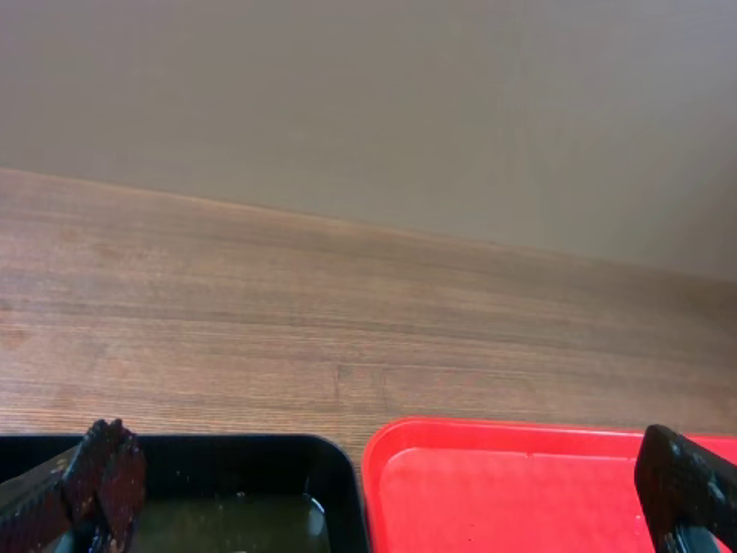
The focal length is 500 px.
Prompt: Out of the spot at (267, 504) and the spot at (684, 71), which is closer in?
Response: The closer one is the spot at (267, 504).

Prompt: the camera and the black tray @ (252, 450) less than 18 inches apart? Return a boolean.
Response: True

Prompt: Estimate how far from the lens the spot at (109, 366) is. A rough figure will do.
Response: Close to 13 inches.

